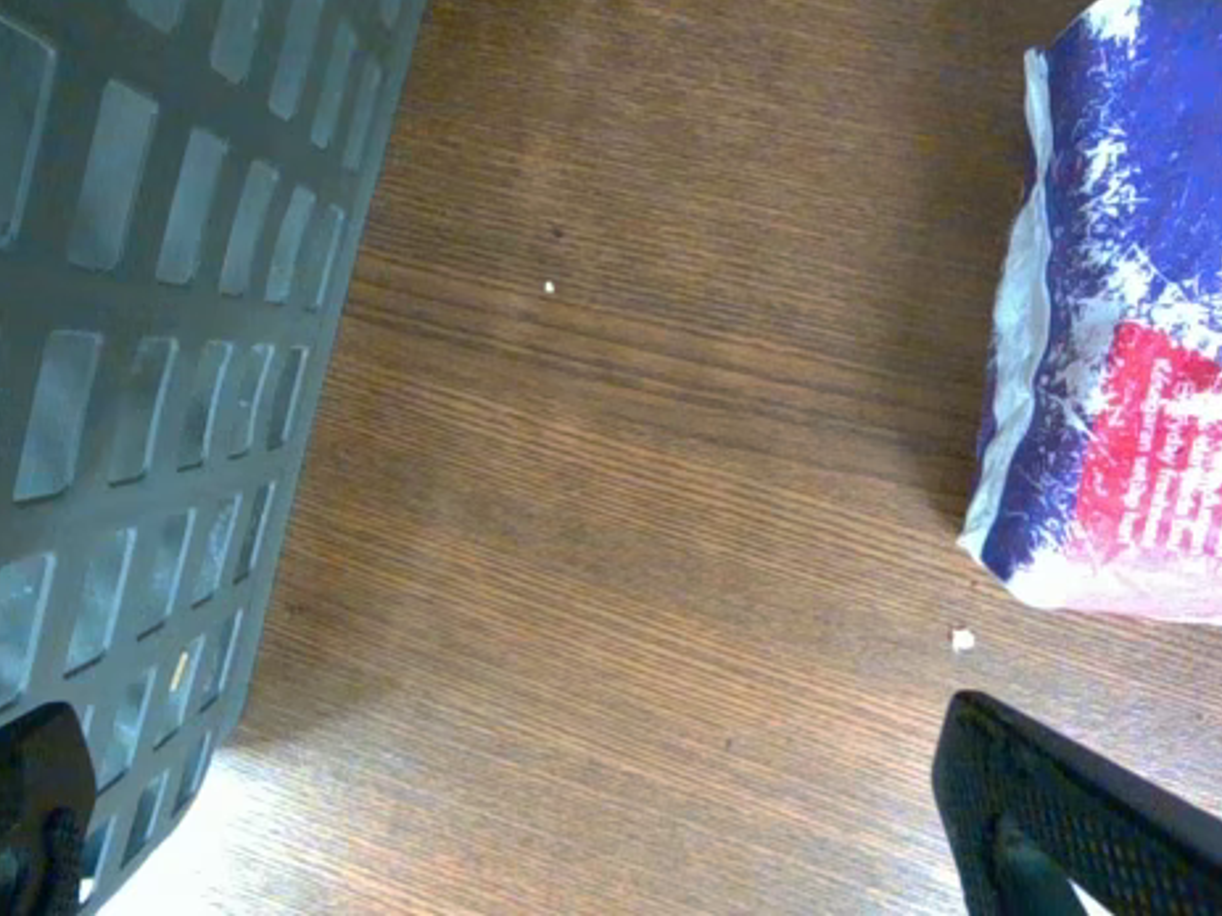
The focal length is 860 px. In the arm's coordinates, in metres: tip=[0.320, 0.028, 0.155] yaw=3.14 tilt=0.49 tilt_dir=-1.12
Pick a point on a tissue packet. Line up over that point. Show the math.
Tissue packet: pixel (1165, 508)
Going straight down, the gripper lands at: (642, 547)
Gap right in the image ≈ 0.112 m
Gap up in the image ≈ 0.020 m
Image right, in the arm's axes = (cos(yaw), sin(yaw)) = (cos(3.14), sin(3.14)) = (-1.000, 0.002)
Image up, in the arm's axes = (-sin(yaw), cos(yaw)) = (-0.002, -1.000)
Move = gap right × image right + gap up × image up = 0.112 × (-1.000, 0.002) + 0.020 × (-0.002, -1.000) = (-0.112, -0.020) m
Target = tip + move = (0.320, 0.028) + (-0.112, -0.020) = (0.208, 0.008) m
Length of the move = √((-0.112)² + (-0.020)²) = 0.114 m
Lined up before moving (within 0.02 m)? 0.114 ≥ 0.02, so no
